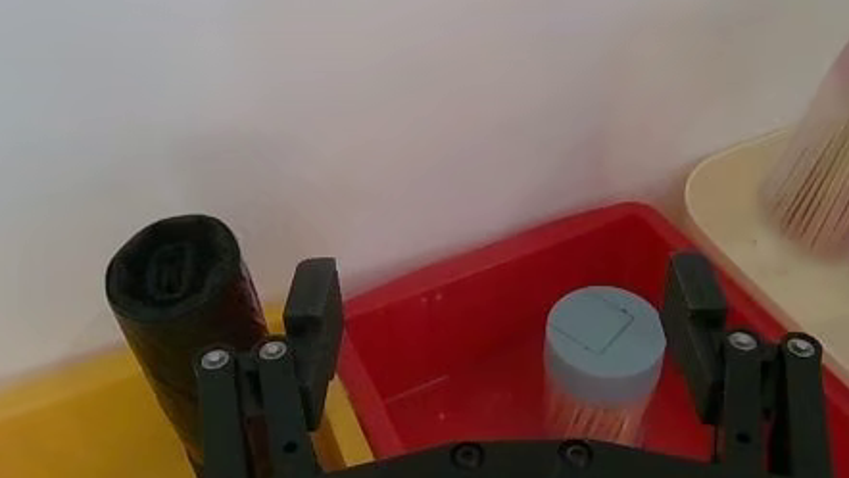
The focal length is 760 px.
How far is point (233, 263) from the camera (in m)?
0.237
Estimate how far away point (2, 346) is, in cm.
29.5
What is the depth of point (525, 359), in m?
0.411
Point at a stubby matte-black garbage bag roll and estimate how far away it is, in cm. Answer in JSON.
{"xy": [179, 286], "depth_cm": 23.2}
